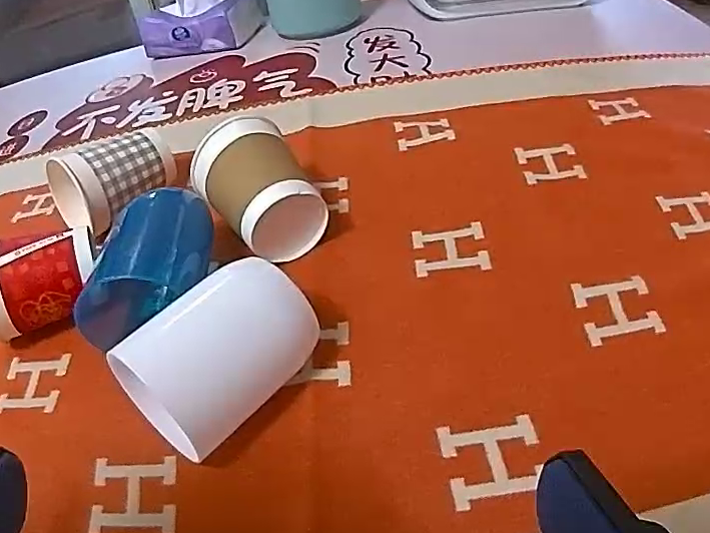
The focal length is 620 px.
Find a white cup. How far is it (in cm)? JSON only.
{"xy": [206, 360], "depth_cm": 29.6}
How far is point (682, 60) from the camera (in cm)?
53.8
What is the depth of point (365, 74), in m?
0.635
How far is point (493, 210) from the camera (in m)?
0.416
